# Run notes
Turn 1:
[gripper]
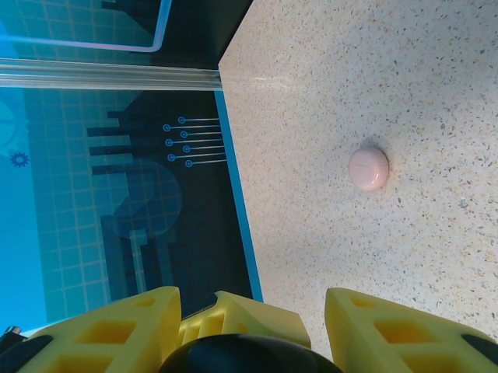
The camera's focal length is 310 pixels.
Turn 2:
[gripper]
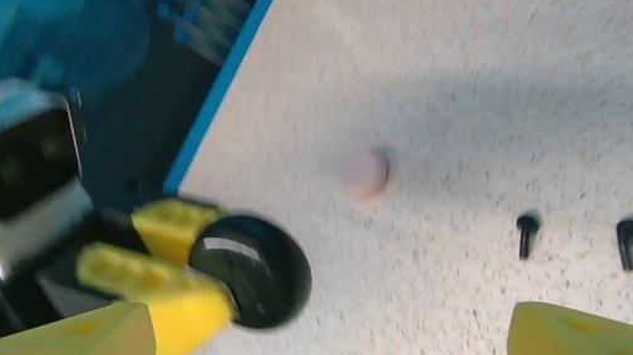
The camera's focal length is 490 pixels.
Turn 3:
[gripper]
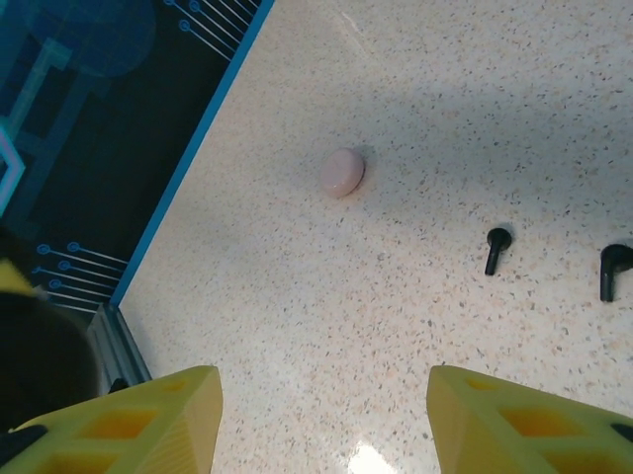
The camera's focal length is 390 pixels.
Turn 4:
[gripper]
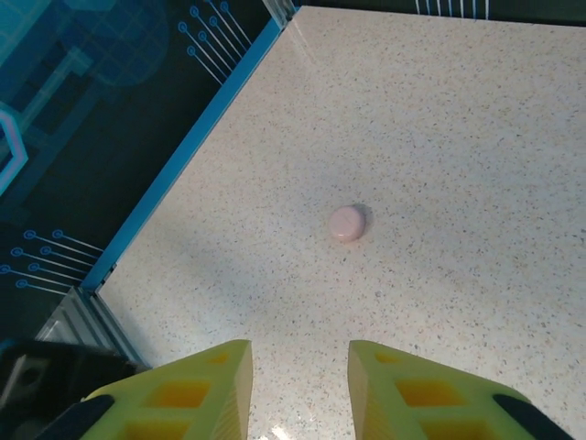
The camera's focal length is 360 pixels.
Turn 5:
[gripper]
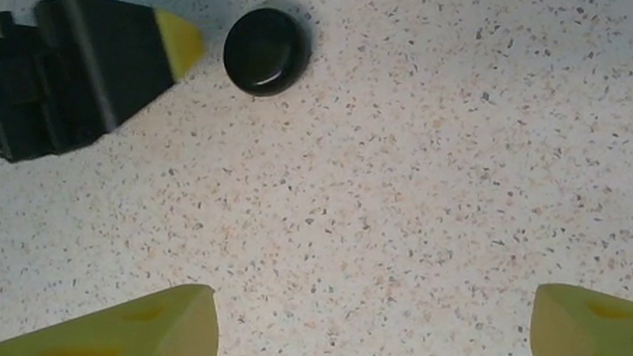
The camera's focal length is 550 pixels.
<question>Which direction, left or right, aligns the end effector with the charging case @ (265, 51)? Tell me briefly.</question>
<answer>From what I can see, left.</answer>
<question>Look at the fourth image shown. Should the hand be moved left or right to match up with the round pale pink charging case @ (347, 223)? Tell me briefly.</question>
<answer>The round pale pink charging case @ (347, 223)? right.</answer>
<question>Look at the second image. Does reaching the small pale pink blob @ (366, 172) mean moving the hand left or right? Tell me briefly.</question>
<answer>Right, I think.</answer>
